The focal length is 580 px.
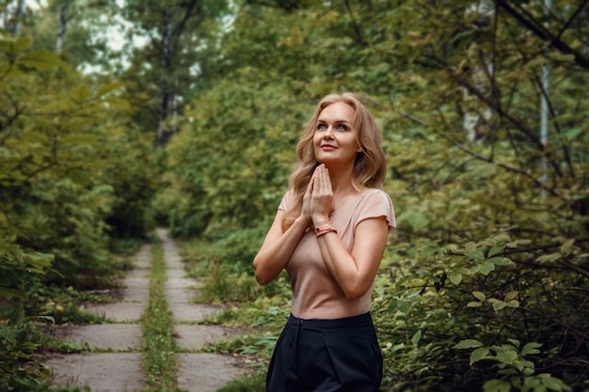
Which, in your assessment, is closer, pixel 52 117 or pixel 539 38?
pixel 52 117

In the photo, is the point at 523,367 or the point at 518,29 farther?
the point at 518,29

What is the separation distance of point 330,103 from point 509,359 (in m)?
1.27

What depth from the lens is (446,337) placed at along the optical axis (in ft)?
11.1

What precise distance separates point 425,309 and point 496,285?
45 cm

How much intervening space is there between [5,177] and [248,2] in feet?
18.9

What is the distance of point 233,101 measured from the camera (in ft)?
36.2

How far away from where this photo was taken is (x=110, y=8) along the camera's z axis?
26141 mm

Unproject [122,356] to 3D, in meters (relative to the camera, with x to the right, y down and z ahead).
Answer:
(-1.48, 1.38, 5.01)

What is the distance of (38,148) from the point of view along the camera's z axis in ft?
10.7

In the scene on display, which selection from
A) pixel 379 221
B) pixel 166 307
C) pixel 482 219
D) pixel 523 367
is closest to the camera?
pixel 379 221

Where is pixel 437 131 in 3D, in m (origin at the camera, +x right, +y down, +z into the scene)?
(1.35, -0.61, 5.50)

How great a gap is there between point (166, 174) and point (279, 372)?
2117 centimetres

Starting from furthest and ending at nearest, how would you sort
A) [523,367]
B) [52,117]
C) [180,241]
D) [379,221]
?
[180,241], [52,117], [523,367], [379,221]

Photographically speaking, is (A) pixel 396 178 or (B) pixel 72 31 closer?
(A) pixel 396 178

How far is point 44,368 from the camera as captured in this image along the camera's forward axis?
9.21 ft

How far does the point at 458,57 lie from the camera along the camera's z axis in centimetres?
533

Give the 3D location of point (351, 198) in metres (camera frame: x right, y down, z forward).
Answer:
(0.20, 0.01, 2.04)

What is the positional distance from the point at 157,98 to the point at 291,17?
26.8 m

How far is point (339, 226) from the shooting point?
78.2 inches

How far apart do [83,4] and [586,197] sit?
24.7 metres

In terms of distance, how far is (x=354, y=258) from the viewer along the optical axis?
1.86 m

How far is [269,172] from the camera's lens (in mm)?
10047
